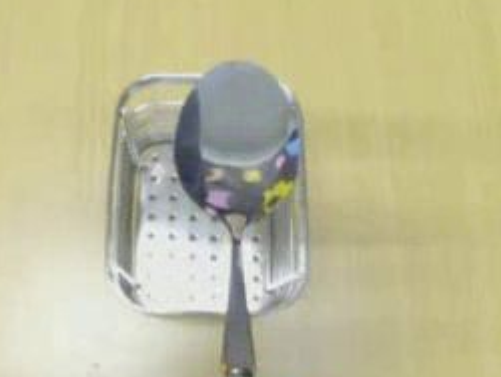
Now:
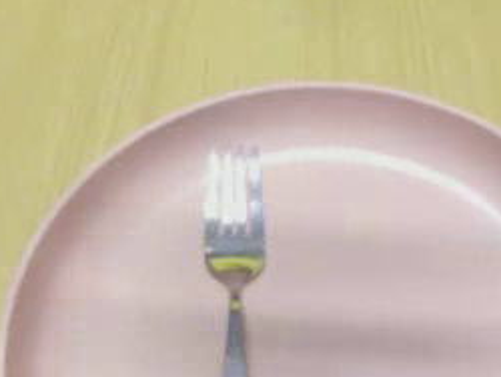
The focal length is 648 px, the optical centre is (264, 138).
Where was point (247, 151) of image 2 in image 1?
out of view
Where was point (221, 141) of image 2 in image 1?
out of view
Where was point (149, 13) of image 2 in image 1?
out of view
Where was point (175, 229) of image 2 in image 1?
out of view
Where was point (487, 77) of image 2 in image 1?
out of view
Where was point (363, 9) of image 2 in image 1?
out of view
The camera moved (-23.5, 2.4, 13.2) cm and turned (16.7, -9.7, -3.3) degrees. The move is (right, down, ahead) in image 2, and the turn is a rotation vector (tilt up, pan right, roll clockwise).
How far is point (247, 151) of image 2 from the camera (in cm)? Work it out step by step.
Same point in image 1: out of view, so can't triangulate
Depth by eye ≈ 23.6 cm
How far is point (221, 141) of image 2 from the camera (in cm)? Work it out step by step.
Same point in image 1: out of view, so can't triangulate
Depth by eye ≈ 23.3 cm
